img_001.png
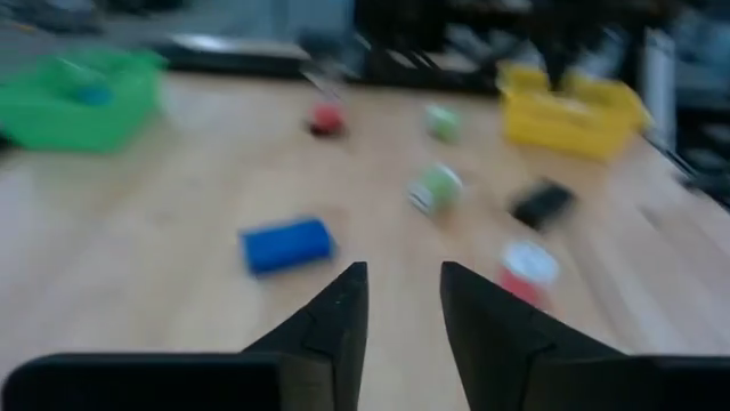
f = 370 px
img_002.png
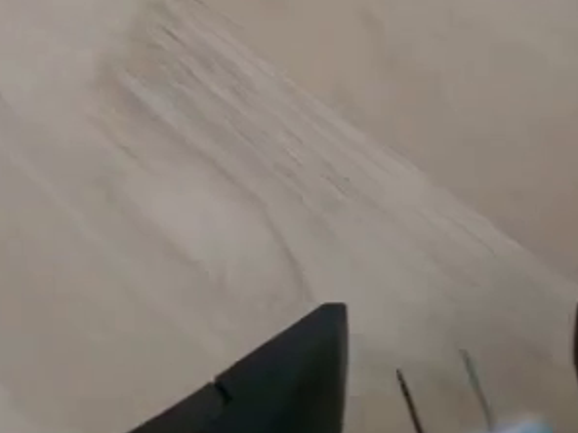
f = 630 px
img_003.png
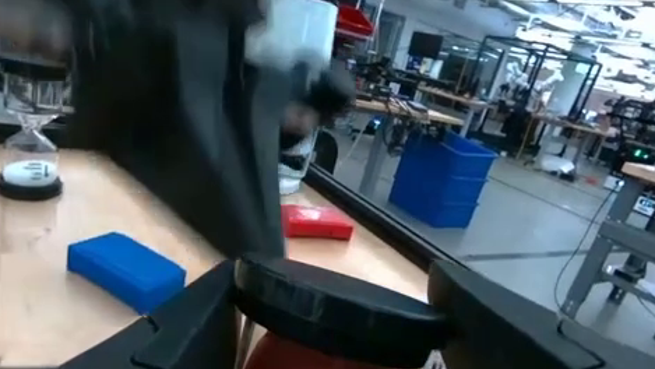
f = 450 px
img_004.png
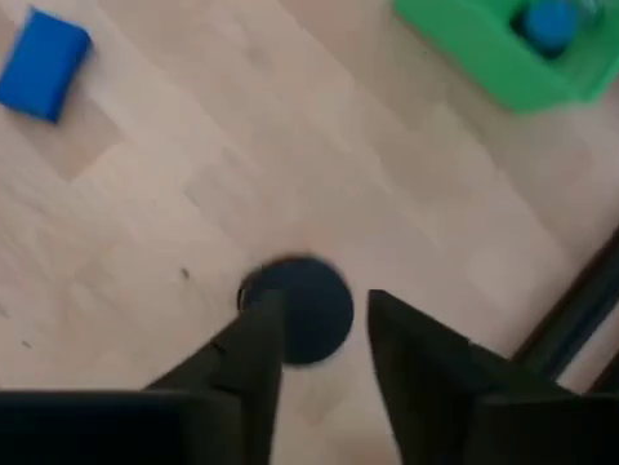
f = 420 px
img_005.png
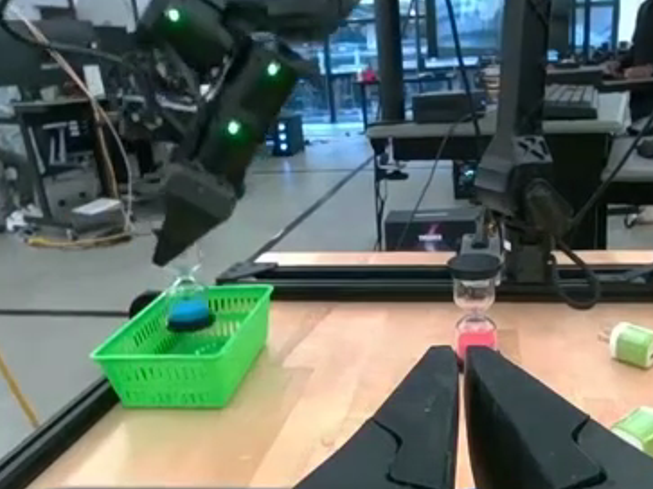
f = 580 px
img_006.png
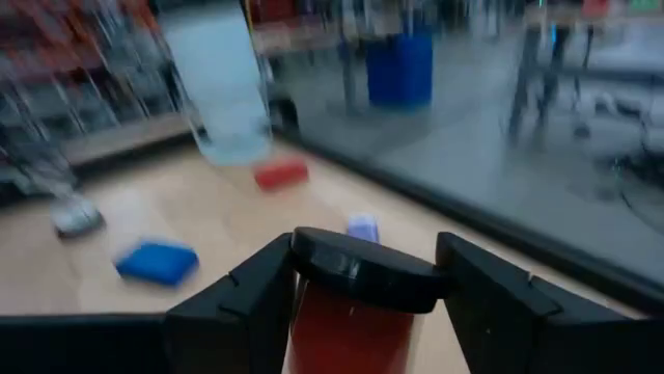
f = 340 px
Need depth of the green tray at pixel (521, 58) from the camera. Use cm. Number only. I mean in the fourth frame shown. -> 25.6
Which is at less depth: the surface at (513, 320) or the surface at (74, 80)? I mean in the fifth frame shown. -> surface at (513, 320)
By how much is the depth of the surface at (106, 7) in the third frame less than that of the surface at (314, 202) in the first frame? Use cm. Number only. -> 19.3
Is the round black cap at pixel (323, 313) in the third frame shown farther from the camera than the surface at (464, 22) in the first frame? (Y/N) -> N
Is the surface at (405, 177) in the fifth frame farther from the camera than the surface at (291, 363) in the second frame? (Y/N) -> Y
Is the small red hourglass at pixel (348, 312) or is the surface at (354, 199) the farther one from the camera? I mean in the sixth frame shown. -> surface at (354, 199)
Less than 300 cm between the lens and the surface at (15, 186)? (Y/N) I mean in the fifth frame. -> N
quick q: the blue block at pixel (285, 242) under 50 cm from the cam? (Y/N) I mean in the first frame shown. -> Y
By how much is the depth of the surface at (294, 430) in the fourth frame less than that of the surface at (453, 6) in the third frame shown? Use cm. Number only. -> 497.6
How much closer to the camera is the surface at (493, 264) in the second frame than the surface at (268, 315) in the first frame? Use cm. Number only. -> 10.3
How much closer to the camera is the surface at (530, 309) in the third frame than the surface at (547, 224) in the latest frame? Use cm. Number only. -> 152.2
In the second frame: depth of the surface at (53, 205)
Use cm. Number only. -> 16.5
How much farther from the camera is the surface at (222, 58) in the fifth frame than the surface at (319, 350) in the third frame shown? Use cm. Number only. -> 41.4
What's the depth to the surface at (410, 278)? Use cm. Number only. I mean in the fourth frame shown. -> 28.3
